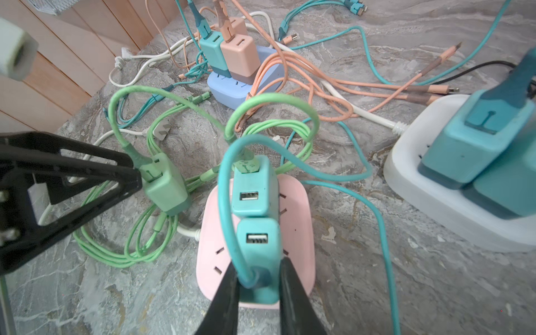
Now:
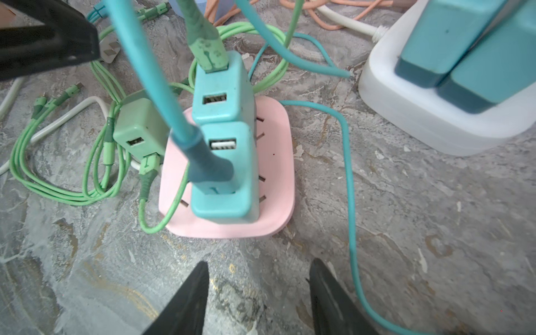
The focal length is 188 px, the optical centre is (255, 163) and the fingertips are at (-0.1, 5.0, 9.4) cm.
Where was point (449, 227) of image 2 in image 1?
[501, 333]
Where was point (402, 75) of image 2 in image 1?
[426, 175]
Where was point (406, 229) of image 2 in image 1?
[452, 331]
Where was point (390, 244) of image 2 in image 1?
out of view
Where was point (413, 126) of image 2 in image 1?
[444, 218]
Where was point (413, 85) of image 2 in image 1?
[438, 185]
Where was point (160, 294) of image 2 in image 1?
out of view
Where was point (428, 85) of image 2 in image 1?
[453, 187]
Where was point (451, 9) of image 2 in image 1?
[463, 143]
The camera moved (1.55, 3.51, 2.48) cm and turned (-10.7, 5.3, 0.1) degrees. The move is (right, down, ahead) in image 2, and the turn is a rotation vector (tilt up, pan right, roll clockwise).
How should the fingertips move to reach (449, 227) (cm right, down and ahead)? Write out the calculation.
Same point in image 1: (501, 333)
Lens distortion: small, but non-square pixels can throw off triangulation
Depth ≈ 12.0 cm
Right of the camera ≈ 12.5 cm
Down from the camera ≈ 3.8 cm
Offset = (right, down, depth) - fingertips = (12.5, 3.8, 12.0) - (-0.1, 5.0, 9.4) = (12.6, -1.2, 2.6) cm
Between the fingers? no
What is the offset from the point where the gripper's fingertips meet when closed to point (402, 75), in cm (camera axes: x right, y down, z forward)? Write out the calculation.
Same point in image 1: (426, 175)
Lens distortion: small, but non-square pixels can throw off triangulation
Depth ≈ 12.2 cm
Right of the camera ≈ 9.6 cm
Down from the camera ≈ -5.4 cm
Offset = (right, down, depth) - fingertips = (9.6, -5.4, 12.2) - (-0.1, 5.0, 9.4) = (9.7, -10.4, 2.8) cm
Between the fingers? no
